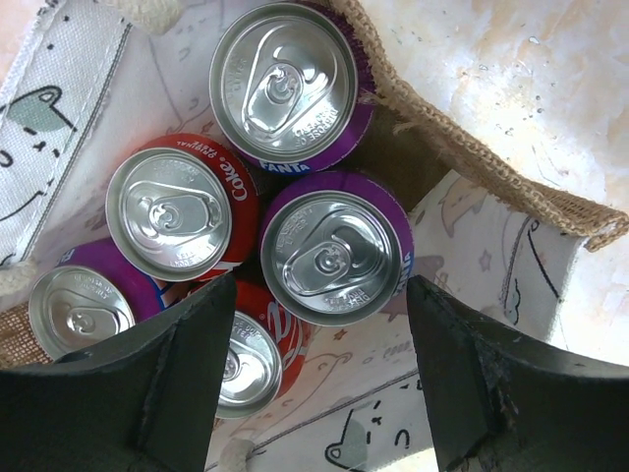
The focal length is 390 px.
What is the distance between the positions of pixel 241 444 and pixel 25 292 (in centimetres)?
11.7

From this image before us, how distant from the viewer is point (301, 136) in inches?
5.45

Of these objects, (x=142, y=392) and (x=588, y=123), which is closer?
(x=142, y=392)

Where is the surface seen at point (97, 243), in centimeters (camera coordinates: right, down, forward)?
(-10.3, 0.3, 17.6)

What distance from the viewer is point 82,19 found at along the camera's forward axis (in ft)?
0.35

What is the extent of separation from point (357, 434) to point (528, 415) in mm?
84

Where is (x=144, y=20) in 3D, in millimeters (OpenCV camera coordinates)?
(-50, -62, 108)

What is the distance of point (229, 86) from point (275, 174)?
0.04 m

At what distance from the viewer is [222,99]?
0.457ft

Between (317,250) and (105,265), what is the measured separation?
0.314 feet

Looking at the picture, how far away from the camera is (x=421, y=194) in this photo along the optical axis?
243 mm

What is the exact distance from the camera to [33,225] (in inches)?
5.54

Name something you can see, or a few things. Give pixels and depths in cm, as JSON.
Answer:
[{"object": "purple Fanta can", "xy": [334, 257], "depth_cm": 14.4}, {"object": "canvas bag", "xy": [496, 285], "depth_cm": 13.0}]

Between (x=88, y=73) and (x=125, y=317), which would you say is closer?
(x=88, y=73)

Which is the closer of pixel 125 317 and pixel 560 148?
pixel 125 317

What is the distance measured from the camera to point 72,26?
0.351ft

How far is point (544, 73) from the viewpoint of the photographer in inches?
8.65

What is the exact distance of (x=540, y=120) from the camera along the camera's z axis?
0.740 ft
